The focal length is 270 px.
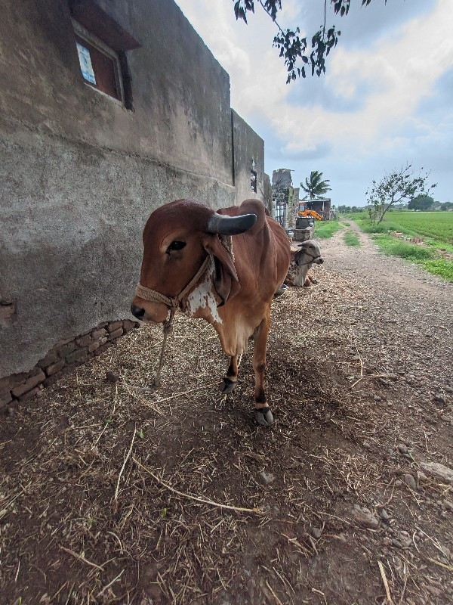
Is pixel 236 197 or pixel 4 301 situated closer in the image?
pixel 4 301

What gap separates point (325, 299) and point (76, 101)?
14.3 feet

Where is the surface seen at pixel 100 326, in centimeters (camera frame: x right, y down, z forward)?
(-143, 27, 307)

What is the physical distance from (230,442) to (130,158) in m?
3.15

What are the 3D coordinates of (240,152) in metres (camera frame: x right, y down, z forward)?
(0.36, -3.85, 6.96)

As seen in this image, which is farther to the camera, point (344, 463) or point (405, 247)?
point (405, 247)

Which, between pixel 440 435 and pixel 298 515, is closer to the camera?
pixel 298 515

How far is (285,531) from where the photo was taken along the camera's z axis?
4.73ft

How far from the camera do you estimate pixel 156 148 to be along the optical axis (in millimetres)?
3594

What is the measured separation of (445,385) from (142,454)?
275 cm

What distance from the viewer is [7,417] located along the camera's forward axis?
2199 mm

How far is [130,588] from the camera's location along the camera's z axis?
1.24 meters

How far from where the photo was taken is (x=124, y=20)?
2840 millimetres

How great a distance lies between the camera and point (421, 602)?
46.4 inches

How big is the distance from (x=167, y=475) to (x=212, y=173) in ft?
17.0

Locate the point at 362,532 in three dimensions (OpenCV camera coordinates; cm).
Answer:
(71, 121, 143)

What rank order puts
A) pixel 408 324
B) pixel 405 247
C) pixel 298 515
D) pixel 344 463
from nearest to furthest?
1. pixel 298 515
2. pixel 344 463
3. pixel 408 324
4. pixel 405 247

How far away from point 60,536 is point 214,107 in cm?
635

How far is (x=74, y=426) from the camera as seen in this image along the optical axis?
2.13m

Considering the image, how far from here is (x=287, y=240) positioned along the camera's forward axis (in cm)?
285

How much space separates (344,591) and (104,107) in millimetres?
4042

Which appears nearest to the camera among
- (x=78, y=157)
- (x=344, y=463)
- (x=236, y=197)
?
(x=344, y=463)

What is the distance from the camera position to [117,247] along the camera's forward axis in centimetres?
312
